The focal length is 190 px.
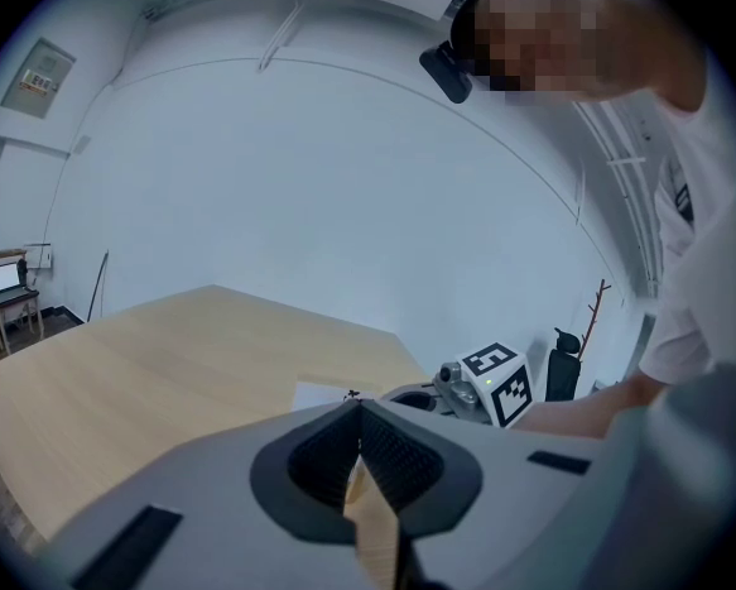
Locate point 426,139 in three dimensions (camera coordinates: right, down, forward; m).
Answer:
(0.315, -0.820, 0.840)

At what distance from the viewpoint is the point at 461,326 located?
1078 mm

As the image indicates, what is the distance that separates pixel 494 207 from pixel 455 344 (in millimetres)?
848

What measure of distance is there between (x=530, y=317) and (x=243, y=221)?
1919 millimetres

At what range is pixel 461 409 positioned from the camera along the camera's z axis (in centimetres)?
17.6

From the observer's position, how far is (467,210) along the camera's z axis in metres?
0.949

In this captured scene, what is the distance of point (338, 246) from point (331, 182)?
309 mm

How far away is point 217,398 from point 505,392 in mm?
414

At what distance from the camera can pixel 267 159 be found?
73.5cm

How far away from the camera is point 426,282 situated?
98.6 cm

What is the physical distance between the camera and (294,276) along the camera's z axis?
870 mm

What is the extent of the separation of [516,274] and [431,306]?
667 mm

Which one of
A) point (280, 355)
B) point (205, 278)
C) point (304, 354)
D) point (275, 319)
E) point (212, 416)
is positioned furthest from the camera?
point (205, 278)

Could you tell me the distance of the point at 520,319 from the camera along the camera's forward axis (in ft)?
3.825

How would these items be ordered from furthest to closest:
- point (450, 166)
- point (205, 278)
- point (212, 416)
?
1. point (450, 166)
2. point (205, 278)
3. point (212, 416)

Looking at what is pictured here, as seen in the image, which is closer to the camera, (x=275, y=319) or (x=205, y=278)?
(x=275, y=319)

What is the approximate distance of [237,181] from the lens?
2.391 feet

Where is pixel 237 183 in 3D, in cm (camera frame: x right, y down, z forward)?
(-61.4, -54.6, 73.1)

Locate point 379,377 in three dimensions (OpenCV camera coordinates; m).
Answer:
(0.035, 0.238, 0.524)

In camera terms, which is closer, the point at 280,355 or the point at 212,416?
the point at 212,416

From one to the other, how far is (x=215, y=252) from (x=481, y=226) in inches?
56.08

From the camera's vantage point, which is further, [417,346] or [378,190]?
[417,346]

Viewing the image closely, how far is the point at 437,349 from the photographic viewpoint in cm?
107.9
